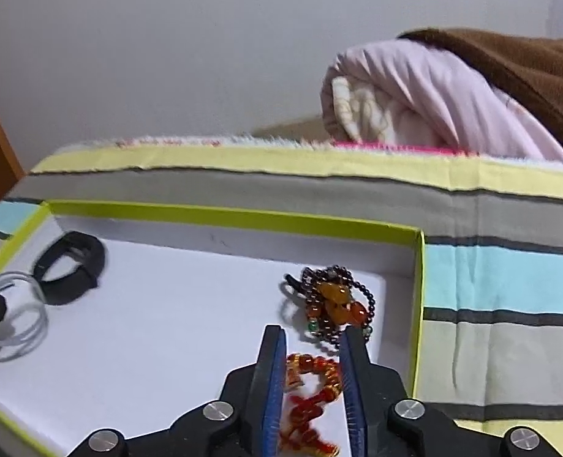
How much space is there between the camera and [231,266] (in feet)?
0.716

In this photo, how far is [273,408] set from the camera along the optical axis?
0.264ft

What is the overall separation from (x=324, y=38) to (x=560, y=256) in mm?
1139

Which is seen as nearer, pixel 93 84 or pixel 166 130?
pixel 93 84

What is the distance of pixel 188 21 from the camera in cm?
101.3

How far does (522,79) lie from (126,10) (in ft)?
3.532

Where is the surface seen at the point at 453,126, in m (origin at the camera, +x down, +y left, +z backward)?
(-0.117, -0.190, -0.382)

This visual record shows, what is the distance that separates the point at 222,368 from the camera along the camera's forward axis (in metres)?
0.169

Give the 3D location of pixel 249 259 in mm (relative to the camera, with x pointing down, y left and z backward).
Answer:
(18, 19, -220)

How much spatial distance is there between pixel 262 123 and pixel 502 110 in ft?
3.330

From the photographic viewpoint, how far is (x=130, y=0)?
3.046 feet

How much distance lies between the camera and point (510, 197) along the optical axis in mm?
221

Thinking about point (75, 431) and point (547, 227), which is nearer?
point (75, 431)

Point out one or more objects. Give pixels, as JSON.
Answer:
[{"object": "black fitness band", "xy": [71, 268]}, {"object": "grey-blue cord bracelet", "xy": [19, 323]}, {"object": "red-orange bead bracelet", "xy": [310, 402]}]

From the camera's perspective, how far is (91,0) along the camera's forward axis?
0.893m

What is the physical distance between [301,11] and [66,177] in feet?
3.214

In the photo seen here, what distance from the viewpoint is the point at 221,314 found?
194 millimetres

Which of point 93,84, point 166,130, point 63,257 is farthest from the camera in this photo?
point 166,130
